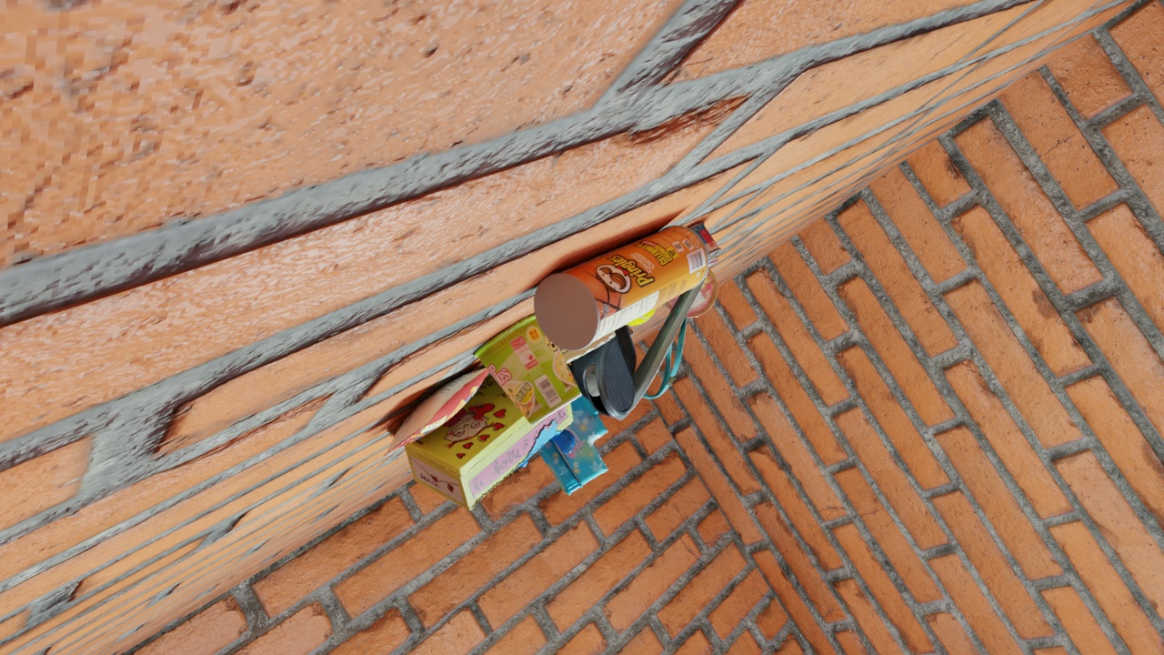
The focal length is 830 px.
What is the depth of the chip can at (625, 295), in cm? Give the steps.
Opposite edges: (538, 325), (715, 243)
Physical size across the view ≈ 20.0 cm
Apparent size = √((715 - 538)² + (325 - 243)²) = 195 px
Depth = focal length × physical size / apparent size = 830 × 20.0 / 195 = 85.1 cm
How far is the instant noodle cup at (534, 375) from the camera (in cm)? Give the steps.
Opposite edges: (502, 331), (559, 407)
Physical size across the view ≈ 11.1 cm
Apparent size = √((559 - 502)² + (407 - 331)²) = 95 px
Depth = focal length × physical size / apparent size = 830 × 11.1 / 95 = 97.0 cm
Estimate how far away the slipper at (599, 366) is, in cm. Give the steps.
Opposite edges: (622, 327), (621, 419)
Physical size across the view ≈ 13.9 cm
Apparent size = √((622 - 621)² + (419 - 327)²) = 92 px
Depth = focal length × physical size / apparent size = 830 × 13.9 / 92 = 125.4 cm
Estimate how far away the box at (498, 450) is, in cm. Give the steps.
Opposite edges: (450, 499), (569, 400)
Physical size across the view ≈ 21.5 cm
Apparent size = √((569 - 450)² + (499 - 400)²) = 155 px
Depth = focal length × physical size / apparent size = 830 × 21.5 / 155 = 115.1 cm
